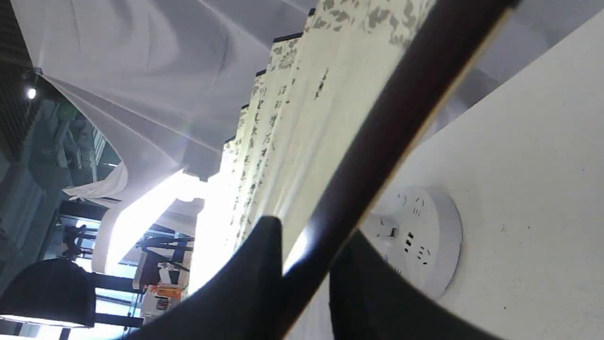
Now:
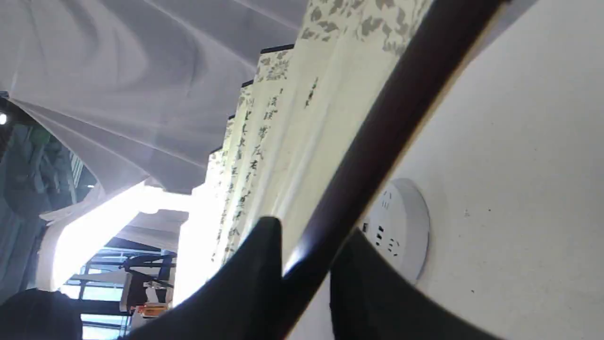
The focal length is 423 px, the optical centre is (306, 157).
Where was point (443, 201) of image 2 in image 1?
[478, 213]
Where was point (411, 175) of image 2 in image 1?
[443, 181]
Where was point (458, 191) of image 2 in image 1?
[495, 205]
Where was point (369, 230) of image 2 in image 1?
[398, 236]
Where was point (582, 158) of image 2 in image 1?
out of view
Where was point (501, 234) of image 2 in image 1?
[540, 253]
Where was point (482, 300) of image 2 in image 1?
[515, 318]
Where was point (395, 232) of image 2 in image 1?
[425, 240]
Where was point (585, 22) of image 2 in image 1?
out of view
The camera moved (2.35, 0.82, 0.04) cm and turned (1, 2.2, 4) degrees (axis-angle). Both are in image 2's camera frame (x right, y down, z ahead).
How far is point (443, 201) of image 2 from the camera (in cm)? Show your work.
Same point in image 1: (478, 213)
Lens distortion: small
With the camera's turn undone = (478, 213) rotated by (-1, -2.2, -4) degrees = (463, 208)
Disparity in x = 463 - 443 = 20 px
Pixels from centre = 463 - 306 = 157 px
Depth = (focal length * move right - pixels from centre * move ahead) / disparity = (423 * 2.35 - 157 * 0.04) / 20 = (994.05 - 6.28) / 20 = 987.77 / 20 = 49.4 cm
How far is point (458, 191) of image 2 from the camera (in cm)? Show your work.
Same point in image 1: (495, 205)
Lens distortion: small
With the camera's turn undone = (495, 205) rotated by (-1, -2.2, -4) degrees = (479, 199)
Disparity in x = 479 - 458 = 21 px
Pixels from centre = 479 - 306 = 173 px
Depth = (focal length * move right - pixels from centre * move ahead) / disparity = (423 * 2.35 - 173 * 0.04) / 21 = (994.05 - 6.92) / 21 = 987.13 / 21 = 47.0 cm
